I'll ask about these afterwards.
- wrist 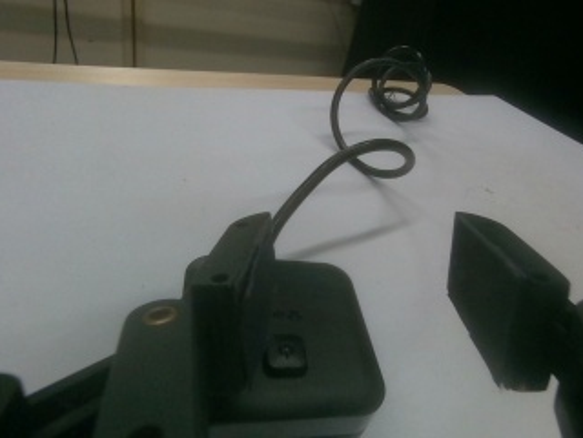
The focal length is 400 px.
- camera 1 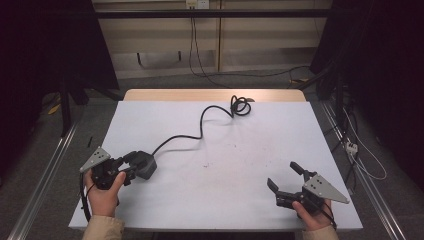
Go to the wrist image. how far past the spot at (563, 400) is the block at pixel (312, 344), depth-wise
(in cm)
The block at pixel (312, 344) sits 5.6 centimeters further back.
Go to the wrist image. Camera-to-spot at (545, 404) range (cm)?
It's 19.0 centimeters away.
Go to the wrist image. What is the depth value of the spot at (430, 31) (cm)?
120.9 centimeters.
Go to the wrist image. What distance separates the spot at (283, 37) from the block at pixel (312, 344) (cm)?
My estimate is 159.8 centimeters.
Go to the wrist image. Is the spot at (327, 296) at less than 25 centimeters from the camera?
yes
